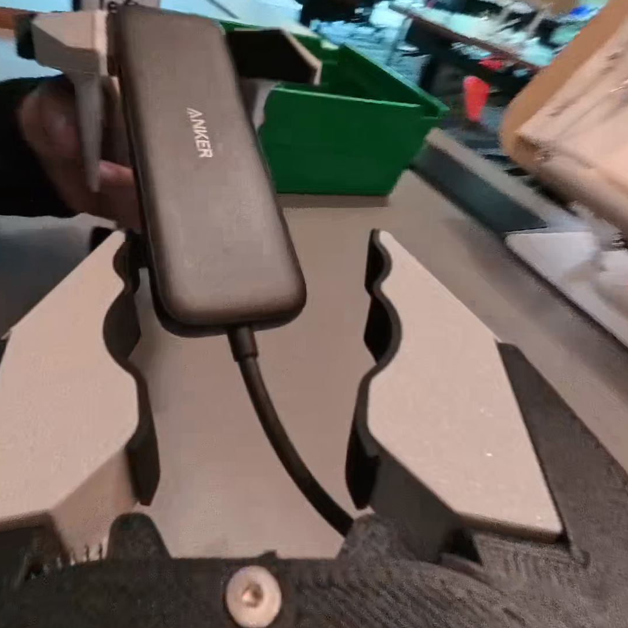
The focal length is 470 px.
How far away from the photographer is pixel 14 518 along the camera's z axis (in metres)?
0.059

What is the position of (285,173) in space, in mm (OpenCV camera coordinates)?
(-30, -134, 425)

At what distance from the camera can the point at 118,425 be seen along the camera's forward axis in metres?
0.071

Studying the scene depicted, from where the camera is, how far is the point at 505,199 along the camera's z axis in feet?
1.987

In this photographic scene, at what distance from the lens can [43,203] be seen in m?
0.244

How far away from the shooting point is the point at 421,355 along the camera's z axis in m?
0.090

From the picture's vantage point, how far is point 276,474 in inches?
9.31

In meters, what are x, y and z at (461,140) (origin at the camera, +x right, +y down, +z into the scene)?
(0.959, -1.192, 3.197)

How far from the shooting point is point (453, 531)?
0.223 ft

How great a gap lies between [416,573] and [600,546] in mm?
26

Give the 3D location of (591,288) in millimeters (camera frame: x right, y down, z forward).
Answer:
(256, -30, 483)

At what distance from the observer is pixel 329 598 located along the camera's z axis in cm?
5.3

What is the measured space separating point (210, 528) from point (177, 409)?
0.061m

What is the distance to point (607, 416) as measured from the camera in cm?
35.3
